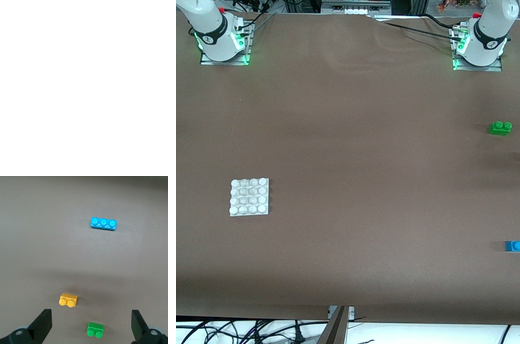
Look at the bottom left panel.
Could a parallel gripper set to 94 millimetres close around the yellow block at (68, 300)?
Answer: Yes
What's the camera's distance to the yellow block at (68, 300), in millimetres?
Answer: 516 millimetres
